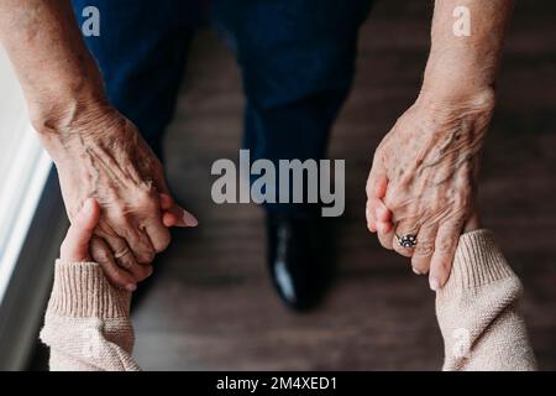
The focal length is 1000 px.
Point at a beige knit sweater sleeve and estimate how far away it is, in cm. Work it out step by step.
Location: (482, 311)
Edges: (472, 232), (492, 370)
Apparent size = √((492 − 472)² + (370 − 232)²) = 139 px
True size ≈ 12.6 cm
Distance from the camera = focal length × true size / apparent size = 1000 × 12.6 / 139 = 90.6 cm
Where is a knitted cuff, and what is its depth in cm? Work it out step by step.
Location: (85, 292)
Edges: (54, 282), (129, 307)
Apparent size = √((129 − 54)² + (307 − 282)²) = 79 px
True size ≈ 7.1 cm
Distance from the camera = focal length × true size / apparent size = 1000 × 7.1 / 79 = 89.9 cm
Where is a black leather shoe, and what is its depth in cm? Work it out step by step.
Location: (299, 258)
Edges: (295, 215), (304, 309)
Apparent size = √((304 − 295)² + (309 − 215)²) = 94 px
True size ≈ 13.1 cm
Distance from the camera = focal length × true size / apparent size = 1000 × 13.1 / 94 = 139.4 cm
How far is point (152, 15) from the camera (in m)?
1.070
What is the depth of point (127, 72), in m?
1.107
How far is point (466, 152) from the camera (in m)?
0.961
